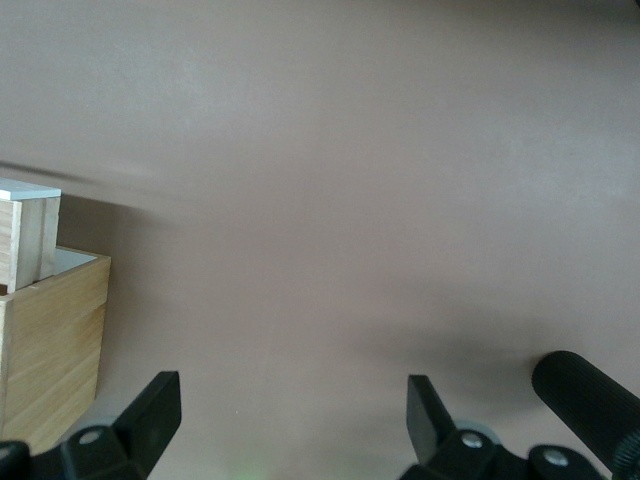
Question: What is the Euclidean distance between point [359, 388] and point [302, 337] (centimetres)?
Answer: 13.0 centimetres

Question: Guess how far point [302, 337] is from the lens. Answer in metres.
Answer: 0.621 metres

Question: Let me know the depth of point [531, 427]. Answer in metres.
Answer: 0.654 metres

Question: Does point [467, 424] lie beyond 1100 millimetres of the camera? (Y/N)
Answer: N

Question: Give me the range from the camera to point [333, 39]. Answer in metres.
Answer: 0.536 metres

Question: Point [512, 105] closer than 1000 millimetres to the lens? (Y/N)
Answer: Y

